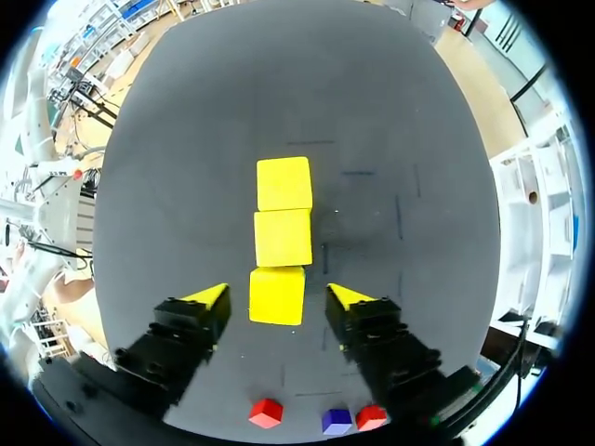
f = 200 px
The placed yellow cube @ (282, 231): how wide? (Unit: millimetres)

29 mm

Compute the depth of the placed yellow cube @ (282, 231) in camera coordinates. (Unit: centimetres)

10.4 cm

